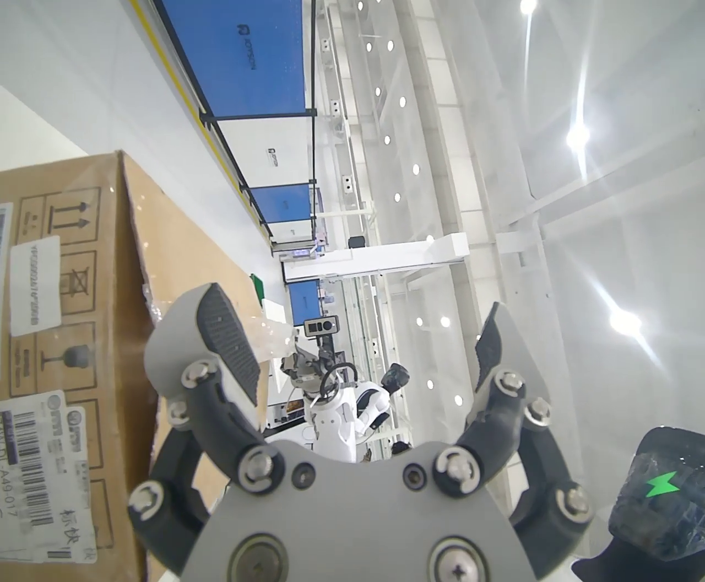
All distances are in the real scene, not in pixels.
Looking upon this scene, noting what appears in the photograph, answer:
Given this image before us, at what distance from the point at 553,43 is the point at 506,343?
5722 millimetres

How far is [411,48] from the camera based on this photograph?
6.00 m

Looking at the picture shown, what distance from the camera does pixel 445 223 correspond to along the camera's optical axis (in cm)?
596.8

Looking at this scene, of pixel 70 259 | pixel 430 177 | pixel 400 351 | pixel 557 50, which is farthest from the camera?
pixel 400 351

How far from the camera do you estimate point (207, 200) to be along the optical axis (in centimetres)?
245.2

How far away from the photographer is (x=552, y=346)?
4.18 meters

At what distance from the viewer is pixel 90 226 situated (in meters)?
0.13

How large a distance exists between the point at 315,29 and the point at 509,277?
4.63m

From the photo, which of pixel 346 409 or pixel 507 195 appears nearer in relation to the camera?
pixel 346 409

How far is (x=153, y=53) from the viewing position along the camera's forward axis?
1.62m

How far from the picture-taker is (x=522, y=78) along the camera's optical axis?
4053mm

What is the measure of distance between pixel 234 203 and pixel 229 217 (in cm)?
38.5

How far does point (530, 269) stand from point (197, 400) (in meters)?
5.34

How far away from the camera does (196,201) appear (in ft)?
7.23

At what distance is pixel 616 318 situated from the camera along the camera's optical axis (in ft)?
10.97

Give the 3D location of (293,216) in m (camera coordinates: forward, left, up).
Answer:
(4.849, 1.230, 1.388)

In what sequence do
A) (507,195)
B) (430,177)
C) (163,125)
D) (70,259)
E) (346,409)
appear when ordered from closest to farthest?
(70,259)
(346,409)
(163,125)
(507,195)
(430,177)

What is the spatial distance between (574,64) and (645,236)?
258.1cm

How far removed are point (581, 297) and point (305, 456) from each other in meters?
4.95

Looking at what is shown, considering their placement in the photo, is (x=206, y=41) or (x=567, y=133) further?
(x=567, y=133)

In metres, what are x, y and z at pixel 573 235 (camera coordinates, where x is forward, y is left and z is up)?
(3.774, -3.150, 0.831)

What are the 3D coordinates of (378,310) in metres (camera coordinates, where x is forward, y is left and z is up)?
(7.757, -0.558, -0.552)

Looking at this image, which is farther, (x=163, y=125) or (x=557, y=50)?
(x=557, y=50)
